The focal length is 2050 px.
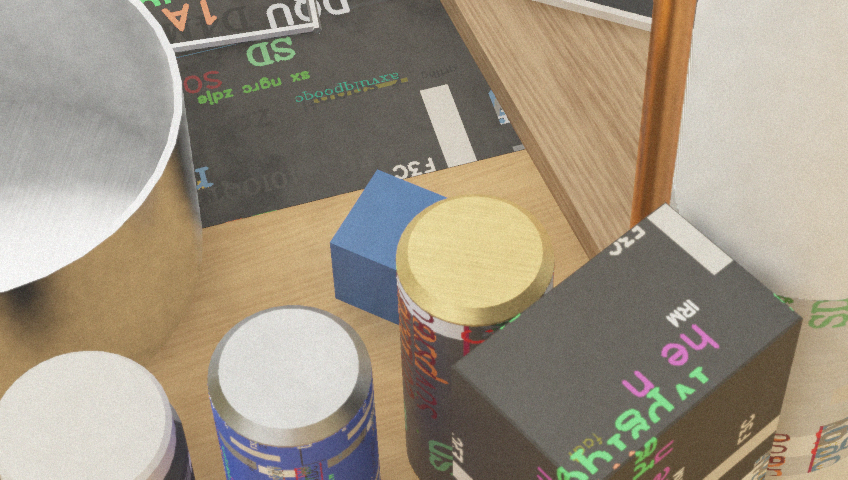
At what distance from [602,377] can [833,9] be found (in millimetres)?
128

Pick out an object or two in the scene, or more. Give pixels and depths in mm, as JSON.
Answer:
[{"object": "hex key", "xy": [256, 35], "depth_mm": 909}]

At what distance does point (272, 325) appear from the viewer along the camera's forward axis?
668mm

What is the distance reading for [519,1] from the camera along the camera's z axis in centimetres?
89.9

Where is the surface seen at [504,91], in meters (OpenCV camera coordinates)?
(0.034, -0.063, 0.875)

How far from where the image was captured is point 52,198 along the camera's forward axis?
0.86 meters

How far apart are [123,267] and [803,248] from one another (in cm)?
26.3

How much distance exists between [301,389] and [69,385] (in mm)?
89

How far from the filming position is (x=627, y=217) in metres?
0.83

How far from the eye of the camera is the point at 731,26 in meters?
0.59

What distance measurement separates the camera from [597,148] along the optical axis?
852 mm

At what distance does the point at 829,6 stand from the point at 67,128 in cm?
41.3

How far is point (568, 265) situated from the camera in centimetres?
84.0

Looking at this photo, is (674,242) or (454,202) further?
(454,202)

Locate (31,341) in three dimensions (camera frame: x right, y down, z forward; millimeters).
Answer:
(-144, 37, 755)

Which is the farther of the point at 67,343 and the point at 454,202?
the point at 67,343

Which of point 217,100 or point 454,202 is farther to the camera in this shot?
point 217,100

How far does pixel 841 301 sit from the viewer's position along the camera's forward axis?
0.65 metres
